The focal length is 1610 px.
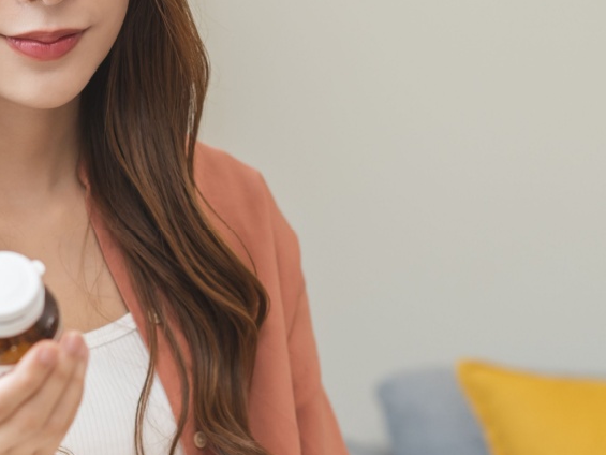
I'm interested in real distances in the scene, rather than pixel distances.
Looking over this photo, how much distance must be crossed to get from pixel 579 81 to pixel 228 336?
143 cm

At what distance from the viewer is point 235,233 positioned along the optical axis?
1.48 metres

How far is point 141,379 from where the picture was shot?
1.33 meters

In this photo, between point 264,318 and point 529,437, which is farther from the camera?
point 529,437

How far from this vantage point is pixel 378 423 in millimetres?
2719

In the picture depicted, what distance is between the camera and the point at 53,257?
136 centimetres

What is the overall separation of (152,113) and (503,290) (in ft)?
4.56

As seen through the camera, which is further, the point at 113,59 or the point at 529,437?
the point at 529,437

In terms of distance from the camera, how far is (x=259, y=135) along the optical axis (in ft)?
8.78

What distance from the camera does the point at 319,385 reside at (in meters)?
1.48

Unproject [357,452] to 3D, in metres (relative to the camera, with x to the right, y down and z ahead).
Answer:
(0.08, 0.34, 2.42)

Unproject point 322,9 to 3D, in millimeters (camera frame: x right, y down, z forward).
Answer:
(31, -358, 2660)

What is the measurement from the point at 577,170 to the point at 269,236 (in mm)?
1293

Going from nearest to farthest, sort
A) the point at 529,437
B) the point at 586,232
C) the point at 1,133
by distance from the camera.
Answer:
1. the point at 1,133
2. the point at 529,437
3. the point at 586,232

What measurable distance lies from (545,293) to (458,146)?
28cm

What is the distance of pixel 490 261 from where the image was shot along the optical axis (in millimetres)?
2705

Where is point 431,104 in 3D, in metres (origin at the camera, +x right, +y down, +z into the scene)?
(0.21, -0.20, 2.68)

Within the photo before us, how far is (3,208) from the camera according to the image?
4.48 feet

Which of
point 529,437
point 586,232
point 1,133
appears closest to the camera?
point 1,133

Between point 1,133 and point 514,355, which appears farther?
point 514,355

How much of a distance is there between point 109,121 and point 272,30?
1.27 m

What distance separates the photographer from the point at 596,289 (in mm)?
2714

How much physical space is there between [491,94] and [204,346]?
4.65ft
